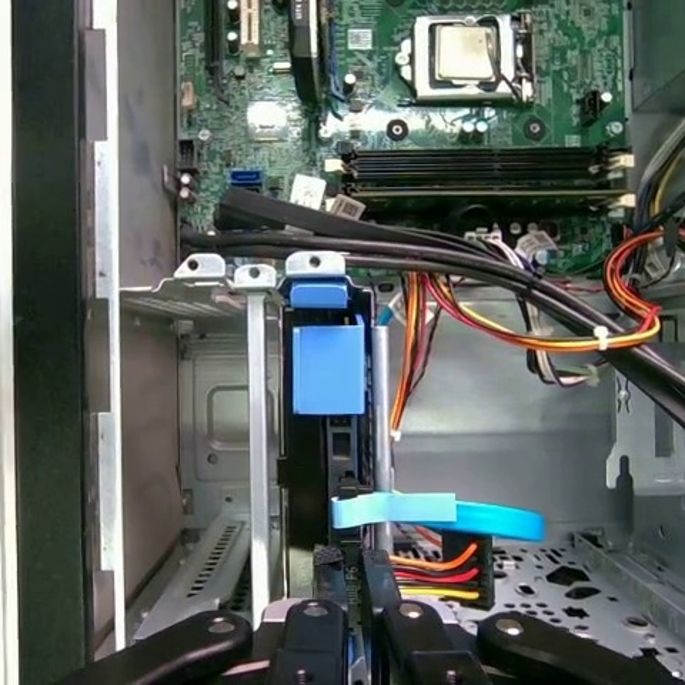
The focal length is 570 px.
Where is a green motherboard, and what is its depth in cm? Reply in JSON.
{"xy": [250, 129], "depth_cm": 30.6}
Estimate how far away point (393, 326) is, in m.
0.322
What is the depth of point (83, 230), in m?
0.152
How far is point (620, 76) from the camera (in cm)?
30.6
